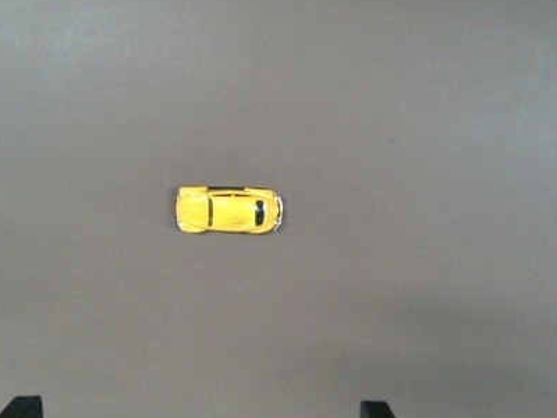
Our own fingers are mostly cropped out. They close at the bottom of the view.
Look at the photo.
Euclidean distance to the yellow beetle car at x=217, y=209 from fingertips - 38 cm
